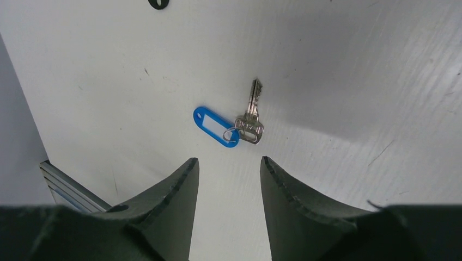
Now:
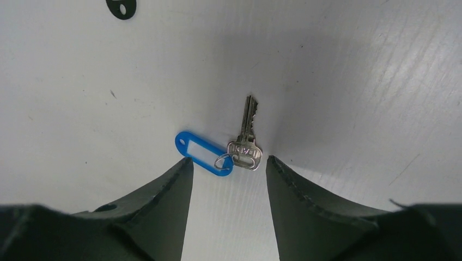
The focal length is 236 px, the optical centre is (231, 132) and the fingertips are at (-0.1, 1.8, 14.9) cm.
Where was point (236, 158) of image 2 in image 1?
[241, 133]
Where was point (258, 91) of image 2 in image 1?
[262, 75]
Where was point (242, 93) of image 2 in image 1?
[249, 77]
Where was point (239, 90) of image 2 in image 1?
[248, 74]
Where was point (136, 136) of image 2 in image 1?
[162, 108]
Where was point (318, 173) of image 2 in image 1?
[309, 151]
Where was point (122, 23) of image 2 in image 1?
[157, 12]
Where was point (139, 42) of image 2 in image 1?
[170, 28]
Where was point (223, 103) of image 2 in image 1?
[234, 84]
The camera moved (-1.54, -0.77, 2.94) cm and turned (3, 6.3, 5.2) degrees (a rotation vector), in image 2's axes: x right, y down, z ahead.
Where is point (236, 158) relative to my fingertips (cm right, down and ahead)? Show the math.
In image 1: (241, 133)
Lens distortion: small
Without the rotation = (241, 133) rotated by (-3, -6.3, -5.2) degrees = (216, 146)
Parallax in x = 216 − 236 = -20 px
Pixels from centre = 216 − 231 = -15 px
Depth = (focal length × move right − pixels from centre × move ahead) ÷ parallax = (236 × (-1.54) − (-15) × 2.94) ÷ (-20) = (-363.44 − (-44.1)) ÷ (-20) = -319.34 ÷ (-20) = 16.0 cm
Right of the camera = (x − centre x) × depth ÷ focal length = (236 − 231) × 16.0 ÷ 236 = 0.3 cm
Down from the camera = (y − centre y) × depth ÷ focal length = (158 − 132) × 16.0 ÷ 236 = 1.8 cm
Offset = (right, down, depth) − fingertips = (0.3, 1.8, 16.0) − (-0.1, 1.8, 14.9) = (0.4, 0.0, 1.1) cm
Between the fingers? maybe
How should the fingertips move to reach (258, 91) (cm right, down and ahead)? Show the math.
In image 1: (262, 75)
Lens distortion: small
Without the rotation = (262, 75) rotated by (-3, -6.3, -5.2) degrees = (231, 87)
Parallax in x = 231 − 258 = -27 px
Pixels from centre = 231 − 231 = 0 px
Depth = (focal length × move right − pixels from centre × move ahead) ÷ parallax = (236 × (-1.54) − 0 × 2.94) ÷ (-27) = (-363.44 − 0) ÷ (-27) = -363.44 ÷ (-27) = 13.5 cm
Right of the camera = (x − centre x) × depth ÷ focal length = (258 − 231) × 13.5 ÷ 236 = 1.5 cm
Down from the camera = (y − centre y) × depth ÷ focal length = (91 − 132) × 13.5 ÷ 236 = -2.3 cm
Offset = (right, down, depth) − fingertips = (1.5, -2.3, 13.5) − (-0.1, 1.8, 14.9) = (1.6, -4.1, -1.4) cm
Between the fingers? no
